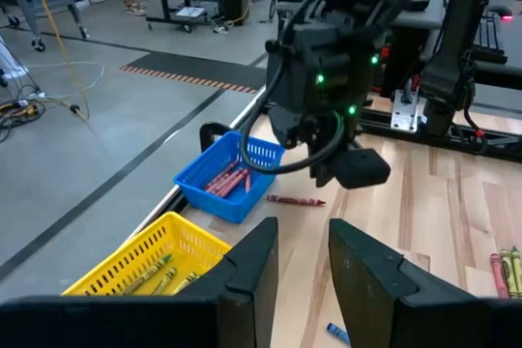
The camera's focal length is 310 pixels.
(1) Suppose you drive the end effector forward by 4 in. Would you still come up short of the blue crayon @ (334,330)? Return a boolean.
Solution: true
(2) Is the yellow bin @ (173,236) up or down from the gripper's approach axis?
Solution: down
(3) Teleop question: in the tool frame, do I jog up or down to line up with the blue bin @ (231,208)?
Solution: down
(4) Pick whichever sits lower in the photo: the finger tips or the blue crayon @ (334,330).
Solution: the blue crayon @ (334,330)
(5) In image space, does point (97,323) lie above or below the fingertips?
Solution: below
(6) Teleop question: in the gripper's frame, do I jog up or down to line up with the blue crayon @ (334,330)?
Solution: down
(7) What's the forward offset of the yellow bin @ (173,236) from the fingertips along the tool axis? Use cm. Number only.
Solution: 26.1
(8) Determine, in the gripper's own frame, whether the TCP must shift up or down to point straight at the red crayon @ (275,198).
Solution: down
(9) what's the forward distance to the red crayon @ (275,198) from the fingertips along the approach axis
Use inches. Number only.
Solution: 14.2
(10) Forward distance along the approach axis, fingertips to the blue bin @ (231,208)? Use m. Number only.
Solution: 0.288
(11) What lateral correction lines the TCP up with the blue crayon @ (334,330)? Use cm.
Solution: 5.3 to the right
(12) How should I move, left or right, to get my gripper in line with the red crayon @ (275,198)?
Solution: left
